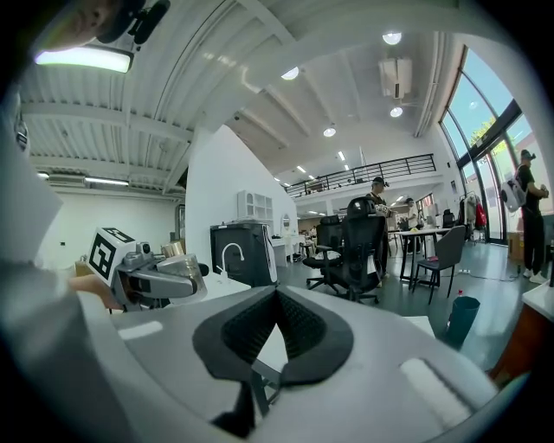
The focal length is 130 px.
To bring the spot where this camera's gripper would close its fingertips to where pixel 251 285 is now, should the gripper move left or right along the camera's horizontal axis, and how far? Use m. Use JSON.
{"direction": "left", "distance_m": 0.238}

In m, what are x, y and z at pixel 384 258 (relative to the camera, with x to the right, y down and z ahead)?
(1.023, 0.344, 1.020)

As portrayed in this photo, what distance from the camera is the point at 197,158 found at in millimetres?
1374

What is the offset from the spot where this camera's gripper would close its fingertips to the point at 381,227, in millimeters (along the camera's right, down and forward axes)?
(938, -10, 886)

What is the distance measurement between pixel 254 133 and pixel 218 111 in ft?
16.28

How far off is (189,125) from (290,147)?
527.3 centimetres

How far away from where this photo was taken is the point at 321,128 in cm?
496.3

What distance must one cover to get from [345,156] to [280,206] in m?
4.44

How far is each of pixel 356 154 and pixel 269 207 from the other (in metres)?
5.13

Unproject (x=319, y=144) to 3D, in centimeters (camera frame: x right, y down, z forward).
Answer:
(194.0, -356.8, 534.1)

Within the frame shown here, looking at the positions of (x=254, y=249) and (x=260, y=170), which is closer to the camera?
(x=254, y=249)

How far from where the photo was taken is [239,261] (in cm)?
119.0

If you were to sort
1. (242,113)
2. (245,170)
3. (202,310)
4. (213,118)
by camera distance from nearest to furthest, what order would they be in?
(202,310)
(213,118)
(245,170)
(242,113)

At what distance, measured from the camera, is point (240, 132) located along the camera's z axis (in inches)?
198.23

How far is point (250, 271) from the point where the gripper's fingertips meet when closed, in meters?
1.15

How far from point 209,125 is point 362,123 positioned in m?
6.22

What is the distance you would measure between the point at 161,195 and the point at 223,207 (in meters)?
2.55

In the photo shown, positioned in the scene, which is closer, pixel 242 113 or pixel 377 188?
pixel 377 188

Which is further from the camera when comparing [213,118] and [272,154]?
[272,154]

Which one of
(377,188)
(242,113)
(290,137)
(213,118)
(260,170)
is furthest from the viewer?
(290,137)

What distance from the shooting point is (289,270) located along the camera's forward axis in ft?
8.98

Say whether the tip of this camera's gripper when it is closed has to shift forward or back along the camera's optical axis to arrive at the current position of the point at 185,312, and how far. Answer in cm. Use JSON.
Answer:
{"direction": "back", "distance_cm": 5.0}

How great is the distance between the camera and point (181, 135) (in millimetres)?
1368

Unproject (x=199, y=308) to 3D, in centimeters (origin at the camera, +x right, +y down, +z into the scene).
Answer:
(-4.7, 5.2, 6.3)

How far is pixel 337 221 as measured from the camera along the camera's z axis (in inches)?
76.61

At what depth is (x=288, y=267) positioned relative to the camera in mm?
2944

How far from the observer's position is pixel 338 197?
17.272ft
